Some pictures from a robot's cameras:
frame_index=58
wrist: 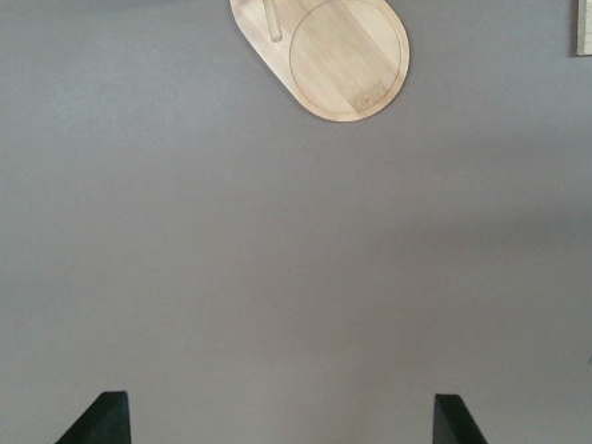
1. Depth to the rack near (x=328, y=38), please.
55.3cm
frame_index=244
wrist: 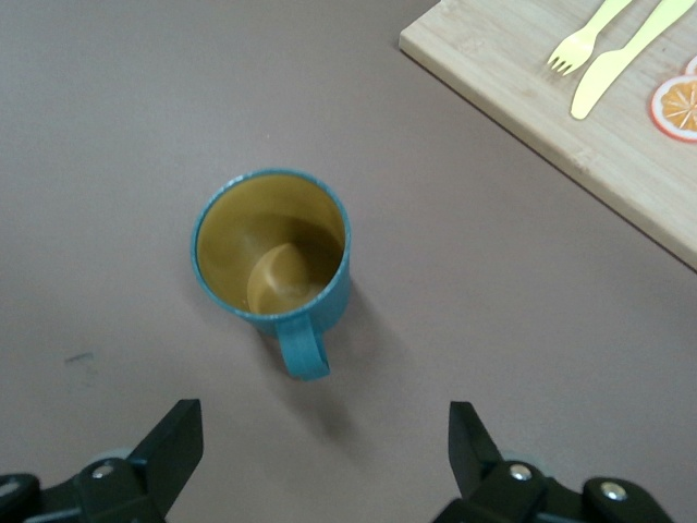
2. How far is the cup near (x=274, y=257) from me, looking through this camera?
31.3cm
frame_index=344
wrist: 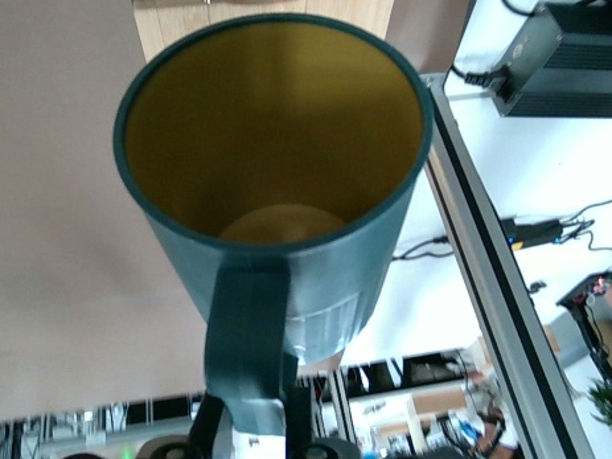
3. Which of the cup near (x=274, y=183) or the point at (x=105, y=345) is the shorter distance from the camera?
the cup near (x=274, y=183)
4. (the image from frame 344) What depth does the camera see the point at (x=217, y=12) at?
46.0cm
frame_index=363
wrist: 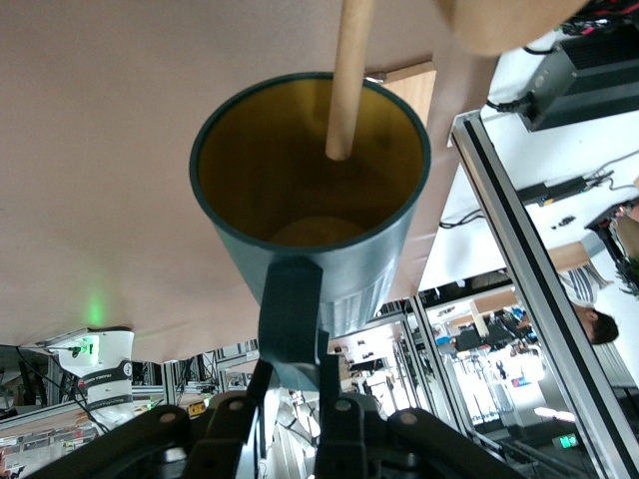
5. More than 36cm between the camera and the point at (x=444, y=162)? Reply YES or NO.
YES
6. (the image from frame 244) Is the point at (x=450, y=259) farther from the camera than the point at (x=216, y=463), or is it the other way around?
the point at (x=450, y=259)
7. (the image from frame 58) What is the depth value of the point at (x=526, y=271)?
60.4cm
